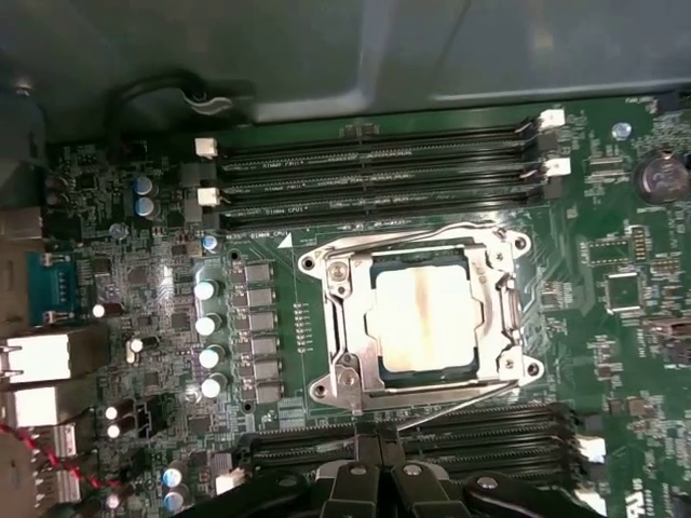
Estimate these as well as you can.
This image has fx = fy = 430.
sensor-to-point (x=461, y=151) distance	189 millimetres
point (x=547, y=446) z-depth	184 millimetres
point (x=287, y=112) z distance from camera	189 millimetres
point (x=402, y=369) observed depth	180 millimetres
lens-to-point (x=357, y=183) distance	187 millimetres
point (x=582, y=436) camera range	173 millimetres
